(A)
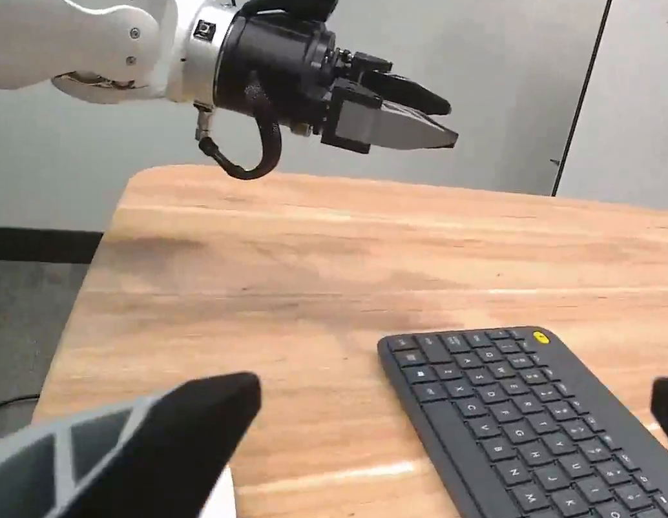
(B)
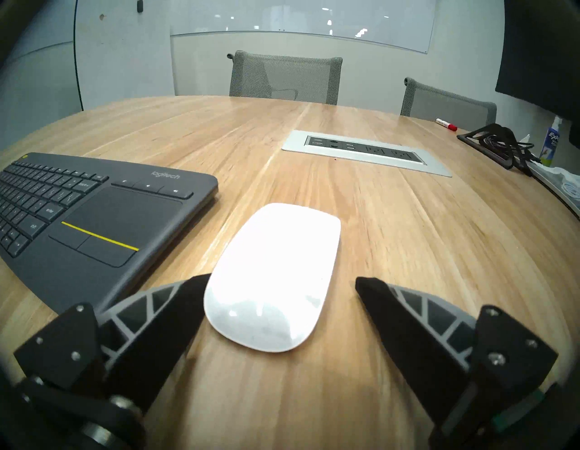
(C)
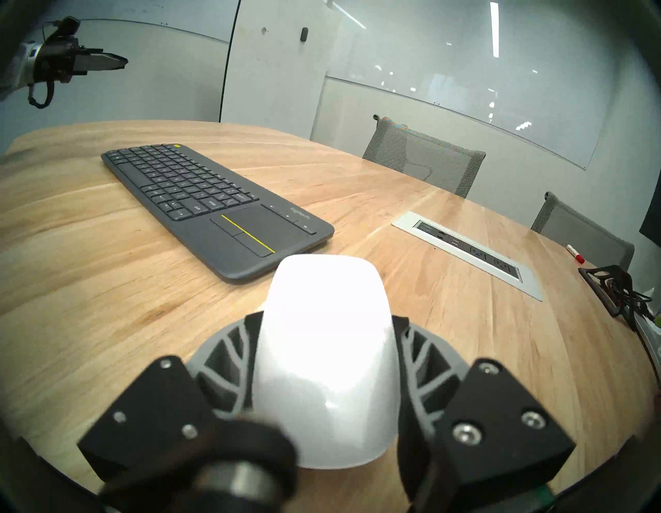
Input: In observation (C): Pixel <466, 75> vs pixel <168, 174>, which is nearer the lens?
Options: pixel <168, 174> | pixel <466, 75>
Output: pixel <168, 174>
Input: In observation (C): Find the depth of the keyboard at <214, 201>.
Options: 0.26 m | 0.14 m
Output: 0.26 m
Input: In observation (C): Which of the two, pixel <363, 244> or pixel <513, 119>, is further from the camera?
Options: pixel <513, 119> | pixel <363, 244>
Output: pixel <513, 119>
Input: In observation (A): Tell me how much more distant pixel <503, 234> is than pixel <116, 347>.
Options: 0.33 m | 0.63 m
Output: 0.33 m
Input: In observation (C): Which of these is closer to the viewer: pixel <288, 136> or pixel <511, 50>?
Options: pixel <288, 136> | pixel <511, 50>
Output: pixel <288, 136>
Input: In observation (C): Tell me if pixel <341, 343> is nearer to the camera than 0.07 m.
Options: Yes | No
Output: No
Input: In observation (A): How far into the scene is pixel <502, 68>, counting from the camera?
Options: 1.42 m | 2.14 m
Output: 2.14 m
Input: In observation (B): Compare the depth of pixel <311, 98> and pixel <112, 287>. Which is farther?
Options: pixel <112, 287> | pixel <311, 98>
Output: pixel <311, 98>
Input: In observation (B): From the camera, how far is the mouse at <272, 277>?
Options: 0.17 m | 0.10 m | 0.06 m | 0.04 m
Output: 0.10 m
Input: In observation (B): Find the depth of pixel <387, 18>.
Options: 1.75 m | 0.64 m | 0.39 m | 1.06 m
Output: 1.75 m
